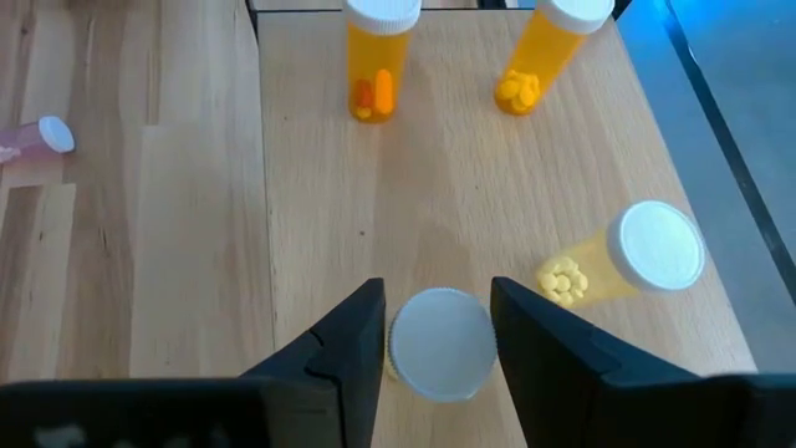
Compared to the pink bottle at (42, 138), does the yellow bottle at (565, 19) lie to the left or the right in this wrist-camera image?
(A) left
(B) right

(B) right

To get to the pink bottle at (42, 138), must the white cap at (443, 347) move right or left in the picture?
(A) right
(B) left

(B) left

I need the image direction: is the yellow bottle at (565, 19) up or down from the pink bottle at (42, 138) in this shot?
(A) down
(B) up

(B) up

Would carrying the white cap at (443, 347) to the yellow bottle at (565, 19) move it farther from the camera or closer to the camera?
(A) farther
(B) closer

(A) farther

